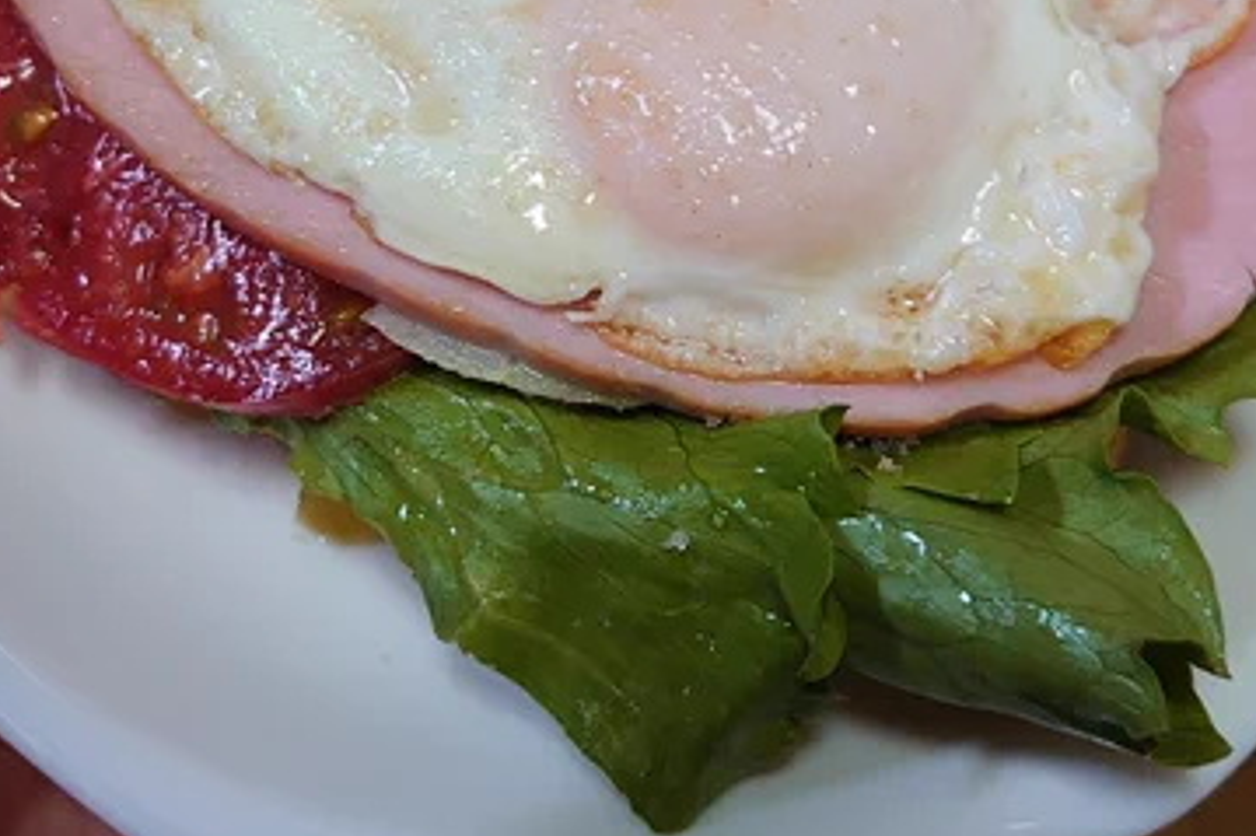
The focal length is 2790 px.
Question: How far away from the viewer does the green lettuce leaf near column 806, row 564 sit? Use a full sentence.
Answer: The estimated depth of the green lettuce leaf near column 806, row 564 from the camera is 9.3 in.

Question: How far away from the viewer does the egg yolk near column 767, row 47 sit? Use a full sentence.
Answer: The estimated depth of the egg yolk near column 767, row 47 from the camera is 9.6 in.

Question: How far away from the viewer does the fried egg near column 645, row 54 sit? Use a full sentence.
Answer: The estimated depth of the fried egg near column 645, row 54 from the camera is 9.7 in.

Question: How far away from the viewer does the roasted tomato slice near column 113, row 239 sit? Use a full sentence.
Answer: The estimated depth of the roasted tomato slice near column 113, row 239 from the camera is 10.3 in.

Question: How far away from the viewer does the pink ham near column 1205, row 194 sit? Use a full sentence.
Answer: The estimated depth of the pink ham near column 1205, row 194 from the camera is 10.1 in.

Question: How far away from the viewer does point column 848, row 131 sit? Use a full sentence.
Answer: The estimated depth of point column 848, row 131 from the camera is 9.5 in.

